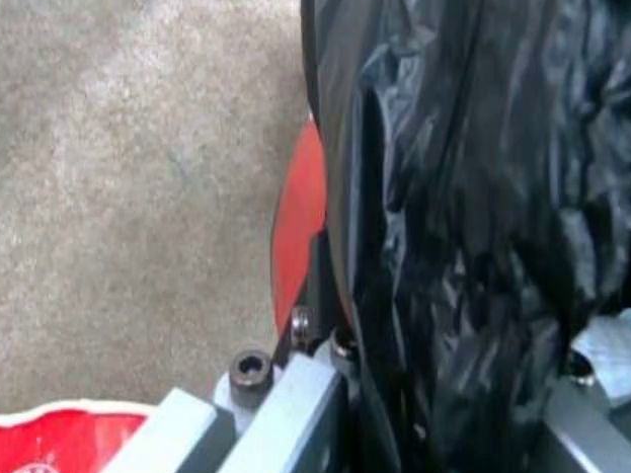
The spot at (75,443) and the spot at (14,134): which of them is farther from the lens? I'd go with the spot at (14,134).
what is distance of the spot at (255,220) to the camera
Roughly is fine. 0.44 meters, roughly.
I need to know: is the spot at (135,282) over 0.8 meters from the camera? No.
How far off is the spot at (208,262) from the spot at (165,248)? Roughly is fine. 0.04 meters
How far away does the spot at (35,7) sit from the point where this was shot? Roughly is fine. 0.44 meters or so.
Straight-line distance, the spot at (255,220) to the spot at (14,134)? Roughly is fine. Around 0.20 meters, point to point.
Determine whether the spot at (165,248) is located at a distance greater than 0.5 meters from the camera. No.
